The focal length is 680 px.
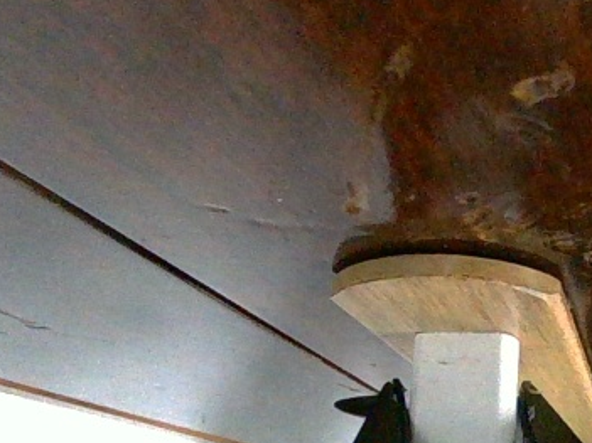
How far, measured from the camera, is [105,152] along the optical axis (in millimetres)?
68

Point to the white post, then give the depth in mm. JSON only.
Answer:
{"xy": [464, 442], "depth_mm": 85}

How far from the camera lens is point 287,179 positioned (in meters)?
0.07

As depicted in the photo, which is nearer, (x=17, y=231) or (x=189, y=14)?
(x=189, y=14)

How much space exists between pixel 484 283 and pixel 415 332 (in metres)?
0.02

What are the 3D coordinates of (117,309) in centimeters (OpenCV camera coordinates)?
(-2.9, 1.5, 11.6)

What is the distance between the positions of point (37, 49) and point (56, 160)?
0.02 m

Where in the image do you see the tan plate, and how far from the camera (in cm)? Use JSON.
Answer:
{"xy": [479, 307], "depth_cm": 7.8}

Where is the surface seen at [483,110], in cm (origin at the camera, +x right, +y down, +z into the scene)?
(1.5, -0.9, 5.2)

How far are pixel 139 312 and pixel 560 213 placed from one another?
75 mm

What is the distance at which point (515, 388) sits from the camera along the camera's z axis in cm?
8.5

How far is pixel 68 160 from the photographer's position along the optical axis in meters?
0.07

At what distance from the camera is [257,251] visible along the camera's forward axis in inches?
3.33

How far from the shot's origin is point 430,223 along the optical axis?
7.0 centimetres

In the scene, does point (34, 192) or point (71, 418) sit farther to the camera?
point (71, 418)

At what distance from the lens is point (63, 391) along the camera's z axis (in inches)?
7.88

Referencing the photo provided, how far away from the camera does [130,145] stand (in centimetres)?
6.6

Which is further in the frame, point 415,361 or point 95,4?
point 415,361

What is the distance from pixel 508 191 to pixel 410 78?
0.73 inches
